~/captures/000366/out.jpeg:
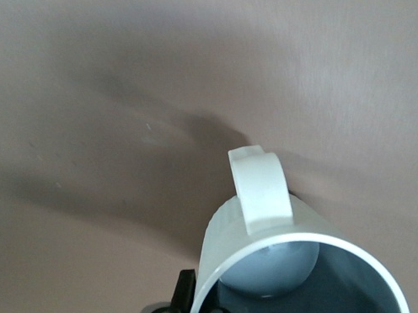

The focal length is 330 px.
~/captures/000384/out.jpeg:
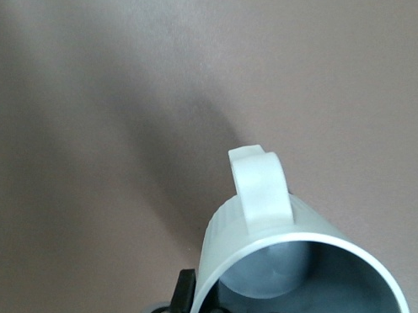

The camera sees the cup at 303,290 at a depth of 0.187m.
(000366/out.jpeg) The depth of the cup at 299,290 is 0.189m.
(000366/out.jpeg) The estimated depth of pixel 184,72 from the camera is 0.191m.
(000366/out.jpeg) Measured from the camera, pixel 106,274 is 0.234m away.
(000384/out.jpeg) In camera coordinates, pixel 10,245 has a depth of 0.259m.
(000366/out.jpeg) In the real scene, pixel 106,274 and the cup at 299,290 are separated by 0.135m, point to point.
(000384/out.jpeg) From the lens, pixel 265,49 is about 0.247m away.
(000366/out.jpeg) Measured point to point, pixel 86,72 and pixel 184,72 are 0.058m apart.
